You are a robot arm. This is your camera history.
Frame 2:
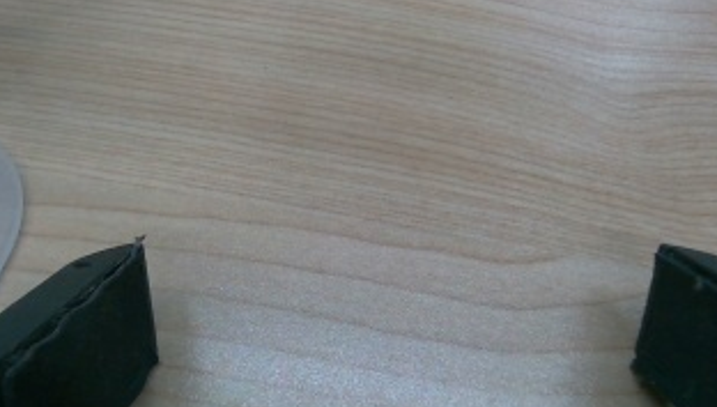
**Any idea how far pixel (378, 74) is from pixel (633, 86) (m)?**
0.064 meters.

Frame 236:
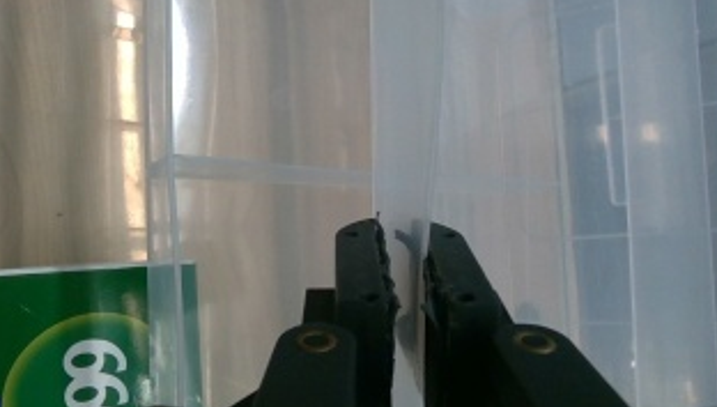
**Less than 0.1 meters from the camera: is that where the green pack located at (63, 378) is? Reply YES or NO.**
NO.

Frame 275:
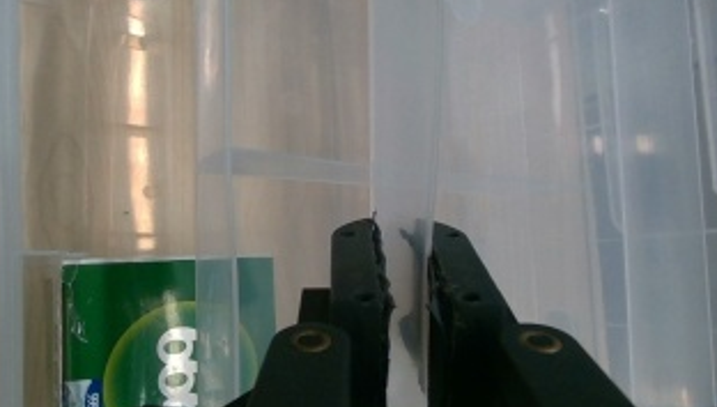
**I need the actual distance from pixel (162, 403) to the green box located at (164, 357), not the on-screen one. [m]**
0.015 meters.

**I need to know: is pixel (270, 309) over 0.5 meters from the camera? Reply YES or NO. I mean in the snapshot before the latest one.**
NO.

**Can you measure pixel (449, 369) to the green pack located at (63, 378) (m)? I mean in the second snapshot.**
0.141 meters.

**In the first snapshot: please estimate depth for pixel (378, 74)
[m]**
0.130 meters.

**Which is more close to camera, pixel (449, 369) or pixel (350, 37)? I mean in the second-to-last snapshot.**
Pixel (449, 369).

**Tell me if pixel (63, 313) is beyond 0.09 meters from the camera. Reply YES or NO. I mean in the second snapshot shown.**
YES.

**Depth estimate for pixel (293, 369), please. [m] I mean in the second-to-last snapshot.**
0.066 meters.

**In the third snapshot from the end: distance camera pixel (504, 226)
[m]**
0.108 meters.

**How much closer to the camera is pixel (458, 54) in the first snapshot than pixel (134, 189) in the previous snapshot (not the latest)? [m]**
0.122 meters.

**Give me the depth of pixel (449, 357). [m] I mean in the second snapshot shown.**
0.079 meters.

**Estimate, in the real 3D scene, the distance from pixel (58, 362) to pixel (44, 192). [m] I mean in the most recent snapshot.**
0.099 meters.

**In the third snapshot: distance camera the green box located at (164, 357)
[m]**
0.168 meters.

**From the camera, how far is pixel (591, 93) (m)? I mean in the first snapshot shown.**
0.127 meters.

